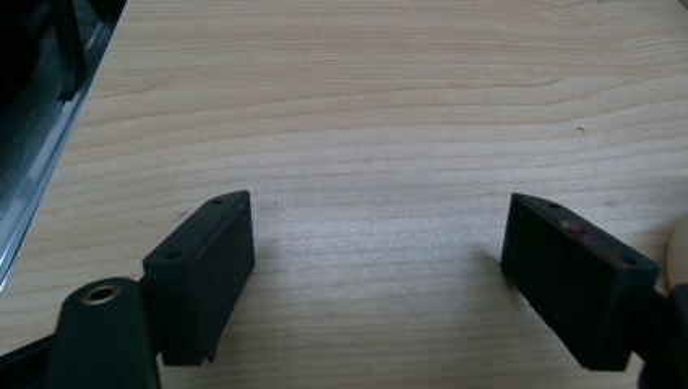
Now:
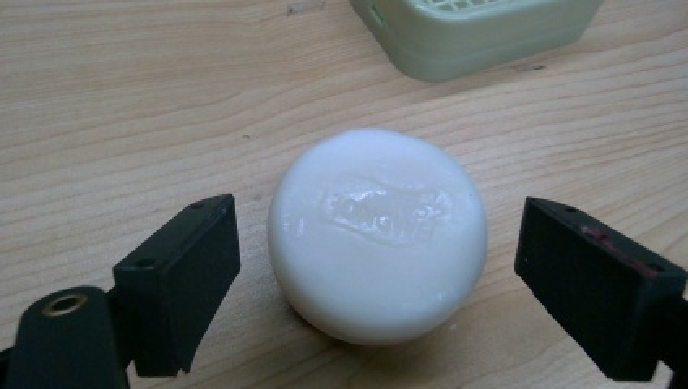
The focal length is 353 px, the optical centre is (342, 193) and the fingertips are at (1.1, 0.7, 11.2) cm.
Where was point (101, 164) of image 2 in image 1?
[422, 130]
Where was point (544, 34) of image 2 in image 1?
out of view
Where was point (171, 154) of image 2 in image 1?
[497, 134]
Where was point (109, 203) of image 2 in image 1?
[438, 174]
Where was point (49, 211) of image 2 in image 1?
[376, 170]
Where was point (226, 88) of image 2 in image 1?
[544, 71]
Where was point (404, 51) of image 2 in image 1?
out of view
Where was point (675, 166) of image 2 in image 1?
out of view
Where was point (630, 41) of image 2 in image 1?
out of view
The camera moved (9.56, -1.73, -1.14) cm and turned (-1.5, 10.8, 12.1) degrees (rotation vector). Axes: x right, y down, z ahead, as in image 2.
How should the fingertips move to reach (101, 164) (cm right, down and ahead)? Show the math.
Match in image 1: (422, 130)
Lens distortion: small
Without the rotation = (422, 130) rotated by (1.5, -10.8, -12.1) degrees = (339, 114)
Shift in x = 339 - 101 = 238 px
Pixels from centre = 339 - 342 = -3 px
Depth = (focal length * move right - pixels from centre * move ahead) / shift = (353 * 9.56 - (-3) * (-1.14)) / 238 = (3374.68 - 3.42) / 238 = 3371.26 / 238 = 14.2 cm
Right of the camera = (x - centre x) * depth / focal length = (101 - 342) * 14.2 / 353 = -9.7 cm
Down from the camera = (y - centre y) * depth / focal length = (164 - 193) * 14.2 / 353 = -1.2 cm
Offset = (right, down, depth) - fingertips = (-9.7, -1.2, 14.2) - (1.1, 0.7, 11.2) = (-10.8, -1.9, 3.0) cm
Is that point where the fingertips would close? no
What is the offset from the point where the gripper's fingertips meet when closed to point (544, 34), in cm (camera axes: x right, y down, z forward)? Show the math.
Match in image 1: out of view, so can't triangulate
Depth by eye ≈ 17.7 cm
Right of the camera ≈ 10.3 cm
Down from the camera ≈ -8.1 cm
Offset = (right, down, depth) - fingertips = (10.3, -8.1, 17.7) - (1.1, 0.7, 11.2) = (9.2, -8.8, 6.5) cm
Is that point where the fingertips would close? no
